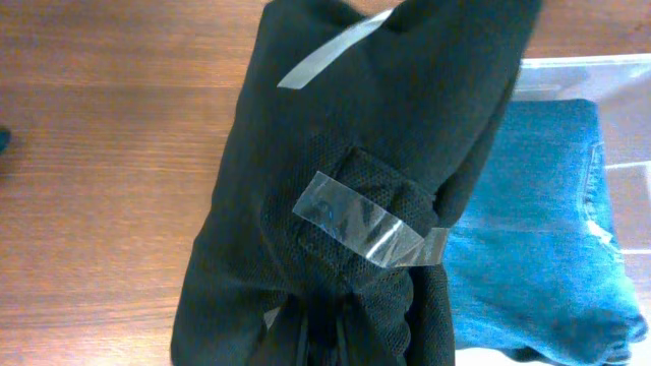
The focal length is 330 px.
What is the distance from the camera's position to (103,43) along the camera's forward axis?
0.40 m

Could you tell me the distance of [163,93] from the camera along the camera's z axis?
0.40 metres

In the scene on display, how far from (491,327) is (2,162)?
0.54m

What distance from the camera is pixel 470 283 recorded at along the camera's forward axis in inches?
11.25

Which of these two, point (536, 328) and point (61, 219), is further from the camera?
point (61, 219)

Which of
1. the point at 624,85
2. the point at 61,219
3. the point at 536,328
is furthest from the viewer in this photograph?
the point at 61,219

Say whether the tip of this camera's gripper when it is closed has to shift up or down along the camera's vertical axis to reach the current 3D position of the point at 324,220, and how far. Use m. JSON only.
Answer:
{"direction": "up", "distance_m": 0.025}

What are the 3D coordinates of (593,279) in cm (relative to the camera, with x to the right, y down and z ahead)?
(24.6, 8.8, 30.2)

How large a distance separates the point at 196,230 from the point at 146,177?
0.09 metres

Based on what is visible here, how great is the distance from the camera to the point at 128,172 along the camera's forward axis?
0.38 metres

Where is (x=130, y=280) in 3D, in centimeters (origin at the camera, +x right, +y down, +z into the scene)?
(-21.6, 10.6, 36.0)

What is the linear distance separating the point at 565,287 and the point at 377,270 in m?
0.30

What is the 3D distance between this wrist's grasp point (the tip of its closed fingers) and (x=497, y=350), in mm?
269

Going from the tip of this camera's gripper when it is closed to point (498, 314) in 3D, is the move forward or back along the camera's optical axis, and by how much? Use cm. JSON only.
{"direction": "forward", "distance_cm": 18.4}

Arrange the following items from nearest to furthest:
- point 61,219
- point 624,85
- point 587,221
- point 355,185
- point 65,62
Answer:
point 355,185
point 587,221
point 624,85
point 61,219
point 65,62

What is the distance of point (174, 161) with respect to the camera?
38.5cm

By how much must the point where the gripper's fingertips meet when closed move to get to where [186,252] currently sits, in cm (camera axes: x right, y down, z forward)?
(-15.7, 4.4, 27.4)

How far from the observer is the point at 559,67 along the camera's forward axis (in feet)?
0.96

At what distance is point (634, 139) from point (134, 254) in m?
0.55

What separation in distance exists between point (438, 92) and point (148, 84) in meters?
0.41

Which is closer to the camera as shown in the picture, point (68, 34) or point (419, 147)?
point (419, 147)

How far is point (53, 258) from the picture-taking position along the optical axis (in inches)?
14.10

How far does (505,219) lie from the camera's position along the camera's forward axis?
0.983 feet

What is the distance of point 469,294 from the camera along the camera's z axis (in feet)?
0.93

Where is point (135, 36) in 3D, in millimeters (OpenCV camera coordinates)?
(-236, -182, 403)

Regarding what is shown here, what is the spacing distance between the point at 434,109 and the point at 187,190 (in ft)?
1.16

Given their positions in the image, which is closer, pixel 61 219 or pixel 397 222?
pixel 397 222
